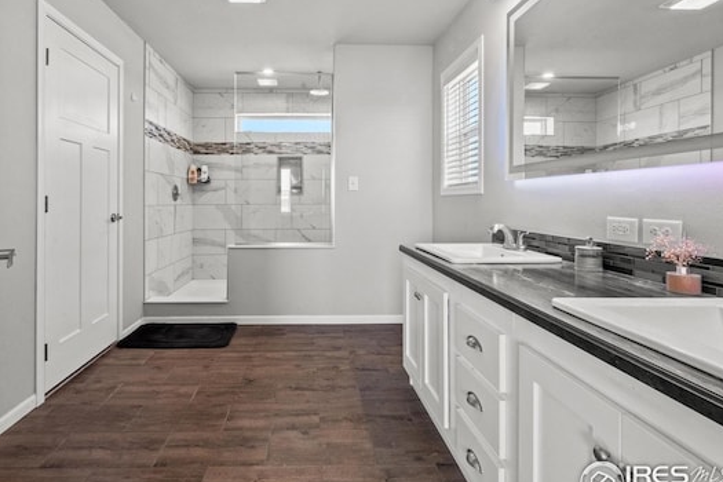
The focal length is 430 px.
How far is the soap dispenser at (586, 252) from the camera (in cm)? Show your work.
Opposite edges: (589, 237), (589, 271)
True size: about 13.0 cm
Apparent size = 271 - 237 = 34 px
Distance = focal length * true size / apparent size = 430 * 13.0 / 34 = 164.4 cm
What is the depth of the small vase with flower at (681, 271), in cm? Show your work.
Opposite edges: (673, 237), (674, 293)
True size: about 16.7 cm
Apparent size = sqrt((674 - 673)^2 + (293 - 237)^2) = 56 px
Distance = focal length * true size / apparent size = 430 * 16.7 / 56 = 128.2 cm
